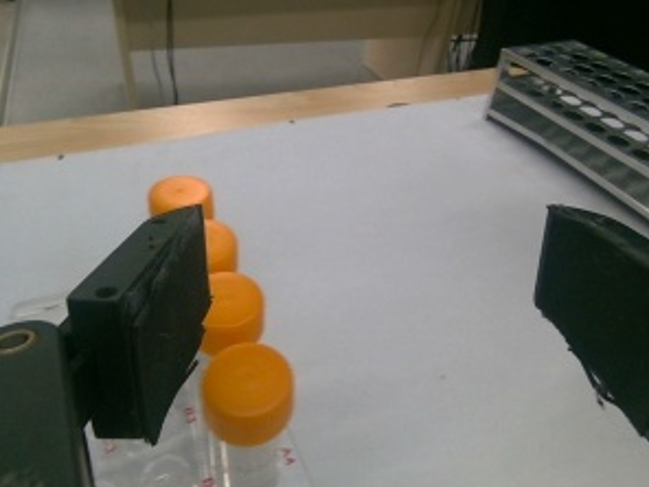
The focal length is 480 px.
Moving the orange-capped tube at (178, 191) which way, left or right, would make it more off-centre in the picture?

Left

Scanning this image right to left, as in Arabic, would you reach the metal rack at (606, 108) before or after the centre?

Before

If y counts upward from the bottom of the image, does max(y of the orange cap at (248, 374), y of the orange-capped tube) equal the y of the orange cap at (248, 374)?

No

